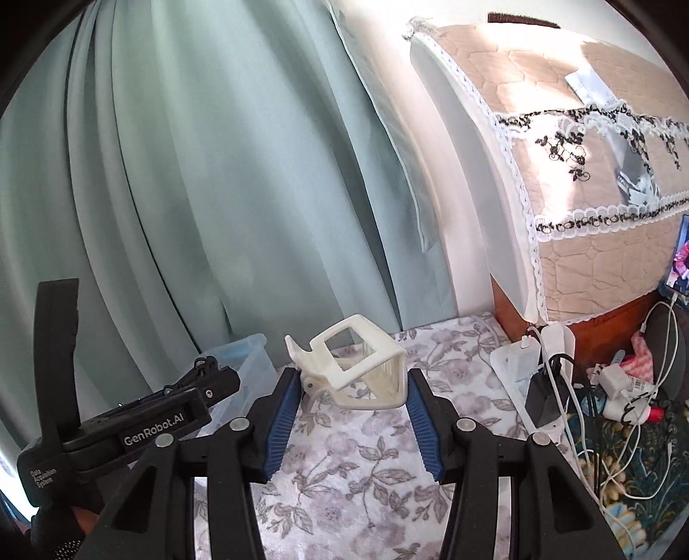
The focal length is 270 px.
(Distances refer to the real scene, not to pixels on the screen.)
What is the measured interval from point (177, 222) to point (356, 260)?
415 millimetres

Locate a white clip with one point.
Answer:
[355,364]

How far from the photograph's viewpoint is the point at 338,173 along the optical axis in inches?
16.53

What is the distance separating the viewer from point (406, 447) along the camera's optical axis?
0.33 m

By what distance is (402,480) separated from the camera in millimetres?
286

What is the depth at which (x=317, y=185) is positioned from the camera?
16.80 inches

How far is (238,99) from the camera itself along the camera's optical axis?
0.37m

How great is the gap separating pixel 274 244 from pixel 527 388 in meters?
0.49

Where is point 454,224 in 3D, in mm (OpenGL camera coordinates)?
(211, 160, -490)

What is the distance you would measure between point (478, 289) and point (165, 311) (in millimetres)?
703

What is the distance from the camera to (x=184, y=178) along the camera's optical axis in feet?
1.36

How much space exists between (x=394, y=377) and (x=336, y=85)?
0.45 meters

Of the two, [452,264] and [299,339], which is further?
[299,339]

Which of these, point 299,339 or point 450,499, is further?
point 299,339

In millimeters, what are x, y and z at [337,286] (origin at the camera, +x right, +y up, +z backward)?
(-24, 34, -529)

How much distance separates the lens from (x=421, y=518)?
22.6cm

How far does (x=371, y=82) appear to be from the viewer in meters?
0.32

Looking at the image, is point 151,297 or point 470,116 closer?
point 470,116
